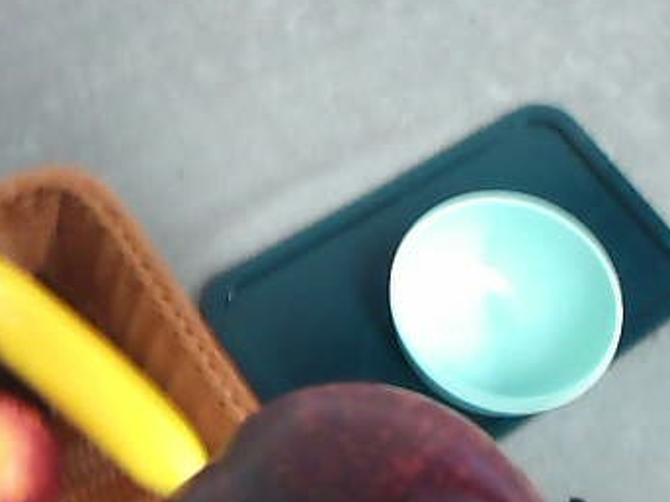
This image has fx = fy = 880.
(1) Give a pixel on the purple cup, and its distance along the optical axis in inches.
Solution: purple cup not found
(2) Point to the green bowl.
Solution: (506, 303)
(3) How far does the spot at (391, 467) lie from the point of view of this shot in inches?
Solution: 3.9 in
